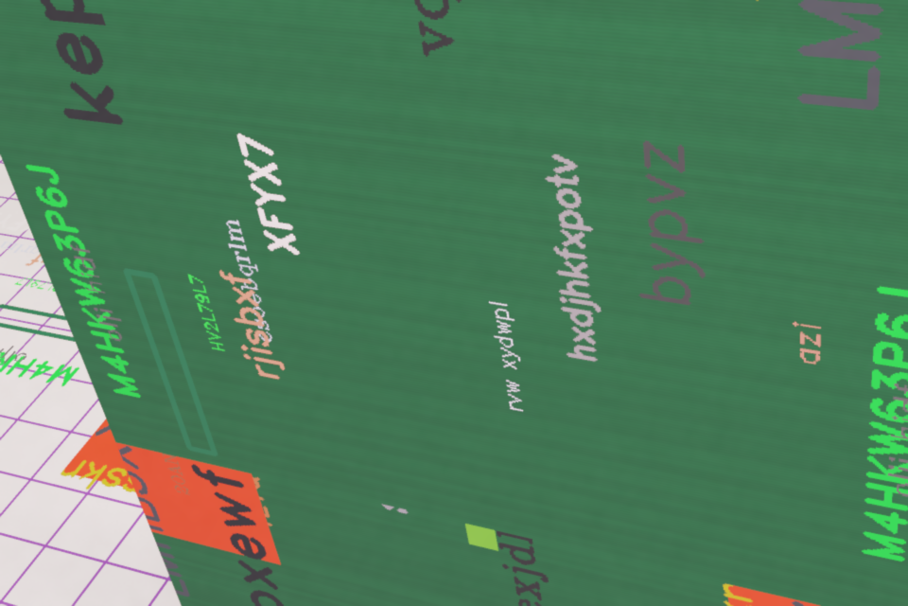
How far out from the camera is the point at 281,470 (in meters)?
0.336

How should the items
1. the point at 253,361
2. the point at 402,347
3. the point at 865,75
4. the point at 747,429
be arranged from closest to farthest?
the point at 865,75
the point at 747,429
the point at 402,347
the point at 253,361

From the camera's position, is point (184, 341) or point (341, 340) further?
point (184, 341)

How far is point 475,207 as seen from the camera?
0.849 feet

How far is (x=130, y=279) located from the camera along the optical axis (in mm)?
313

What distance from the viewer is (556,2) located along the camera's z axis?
0.736 feet

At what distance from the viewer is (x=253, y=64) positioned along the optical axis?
0.259 meters

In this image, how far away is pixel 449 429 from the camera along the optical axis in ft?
0.989

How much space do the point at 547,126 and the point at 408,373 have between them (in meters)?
0.075

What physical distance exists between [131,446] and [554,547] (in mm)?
112

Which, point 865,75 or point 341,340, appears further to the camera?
point 341,340

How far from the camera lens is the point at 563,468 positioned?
0.966 feet

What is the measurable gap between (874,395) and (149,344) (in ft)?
0.531

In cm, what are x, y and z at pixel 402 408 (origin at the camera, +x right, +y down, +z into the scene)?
(-1.1, 2.2, 30.3)

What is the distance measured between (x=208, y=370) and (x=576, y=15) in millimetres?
137

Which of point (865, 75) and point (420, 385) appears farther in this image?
point (420, 385)

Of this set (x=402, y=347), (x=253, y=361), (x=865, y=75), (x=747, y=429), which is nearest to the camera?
(x=865, y=75)

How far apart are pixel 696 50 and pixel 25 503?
34.3cm

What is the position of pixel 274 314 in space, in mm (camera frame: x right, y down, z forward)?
(-38, 2, 301)

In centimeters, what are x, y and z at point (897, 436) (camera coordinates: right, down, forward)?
(7.8, 2.4, 25.3)

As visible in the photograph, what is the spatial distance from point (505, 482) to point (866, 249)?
104 millimetres

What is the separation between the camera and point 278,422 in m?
0.324

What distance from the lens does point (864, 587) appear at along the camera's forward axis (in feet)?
0.920
